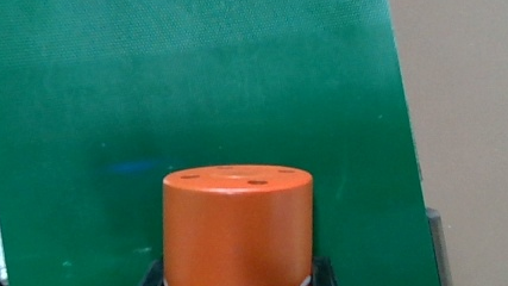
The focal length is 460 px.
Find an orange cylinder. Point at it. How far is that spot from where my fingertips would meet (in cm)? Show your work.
Where the fingertips would meet: at (241, 283), depth ≈ 16.4 cm
Orange cylinder: at (236, 219), depth ≈ 11.6 cm
Ahead = object depth - fingertip depth = 11.6 - 16.4 = -4.8 cm
Right of the fingertips ≈ 0.2 cm
Down from the fingertips ≈ -3.4 cm
Total distance = sqrt(ahead^2 + right^2 + down^2) = sqrt((-4.8)^2 + 0.2^2 + (-3.4)^2) = 5.9 cm
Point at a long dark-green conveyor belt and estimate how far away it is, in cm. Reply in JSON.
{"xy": [177, 2], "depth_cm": 16.4}
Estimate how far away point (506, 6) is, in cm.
26.9
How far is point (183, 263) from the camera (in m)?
0.12
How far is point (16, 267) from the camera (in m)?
0.15
